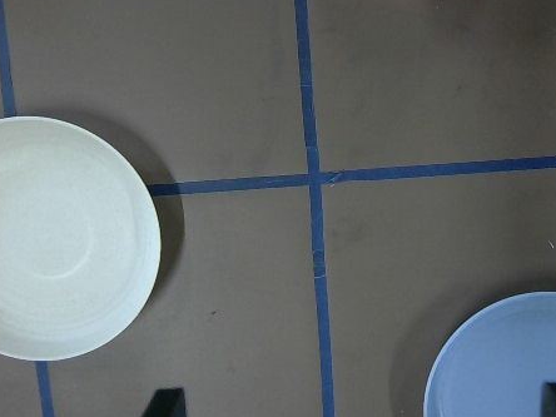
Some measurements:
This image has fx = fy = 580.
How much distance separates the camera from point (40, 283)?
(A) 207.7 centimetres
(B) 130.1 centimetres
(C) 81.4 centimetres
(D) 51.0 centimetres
D
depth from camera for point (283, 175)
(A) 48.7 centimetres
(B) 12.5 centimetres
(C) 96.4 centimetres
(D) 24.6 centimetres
A
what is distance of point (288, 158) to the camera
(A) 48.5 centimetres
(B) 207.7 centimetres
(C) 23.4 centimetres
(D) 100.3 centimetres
A
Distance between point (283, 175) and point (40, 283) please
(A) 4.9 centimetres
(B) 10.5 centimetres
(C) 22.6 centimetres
C
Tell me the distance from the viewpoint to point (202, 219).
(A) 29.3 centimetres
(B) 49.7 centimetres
B
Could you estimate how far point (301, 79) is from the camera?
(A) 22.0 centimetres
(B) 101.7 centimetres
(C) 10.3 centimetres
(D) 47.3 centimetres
D
